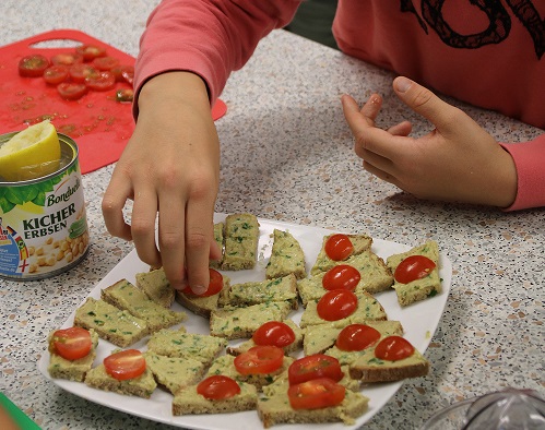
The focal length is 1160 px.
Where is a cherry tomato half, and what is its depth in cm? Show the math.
Location: (316, 394)
Endpoints: (287, 396), (345, 391)
Apparent size = √((345 - 287)² + (396 - 391)²) = 58 px
Actual size ≈ 3.4 cm
Depth = focal length × actual size / apparent size = 1160 × 3.4 / 58 = 68.0 cm
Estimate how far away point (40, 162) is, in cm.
78.9
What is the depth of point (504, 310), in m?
0.793
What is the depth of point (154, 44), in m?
0.914
